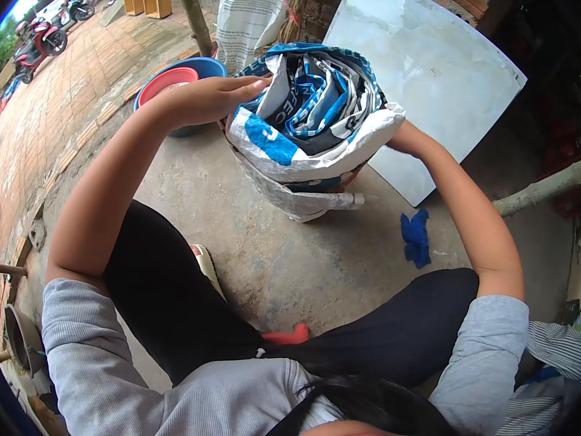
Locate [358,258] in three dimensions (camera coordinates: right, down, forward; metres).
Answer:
(0.214, 0.128, 0.678)

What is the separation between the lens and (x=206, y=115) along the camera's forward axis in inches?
8.95

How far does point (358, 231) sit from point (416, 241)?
203 millimetres

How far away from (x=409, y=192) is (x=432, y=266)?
280 millimetres

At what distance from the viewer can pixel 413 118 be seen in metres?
0.555

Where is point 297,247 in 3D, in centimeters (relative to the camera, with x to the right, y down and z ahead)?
(2.1, 9.1, 68.1)

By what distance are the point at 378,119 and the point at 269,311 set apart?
2.014 ft

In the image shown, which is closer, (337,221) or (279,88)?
(279,88)

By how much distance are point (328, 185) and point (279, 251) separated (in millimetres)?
453

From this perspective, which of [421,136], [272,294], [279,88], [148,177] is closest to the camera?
[279,88]

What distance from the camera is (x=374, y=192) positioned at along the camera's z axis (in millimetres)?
718

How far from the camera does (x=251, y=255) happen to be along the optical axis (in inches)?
26.78

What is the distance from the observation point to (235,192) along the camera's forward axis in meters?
0.728

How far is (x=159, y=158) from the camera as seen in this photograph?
74.8 cm

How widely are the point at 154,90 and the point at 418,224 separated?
3.679ft

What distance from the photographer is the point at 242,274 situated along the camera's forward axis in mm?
668

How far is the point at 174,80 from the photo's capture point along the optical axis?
0.683 metres

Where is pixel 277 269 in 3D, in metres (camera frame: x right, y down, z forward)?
(-0.038, 0.156, 0.670)

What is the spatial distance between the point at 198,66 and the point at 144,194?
0.578m

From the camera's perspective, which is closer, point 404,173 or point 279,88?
point 279,88

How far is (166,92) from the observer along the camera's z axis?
17.1 centimetres

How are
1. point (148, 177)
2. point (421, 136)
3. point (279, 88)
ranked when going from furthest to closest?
point (148, 177) → point (421, 136) → point (279, 88)

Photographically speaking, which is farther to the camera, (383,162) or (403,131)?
(383,162)
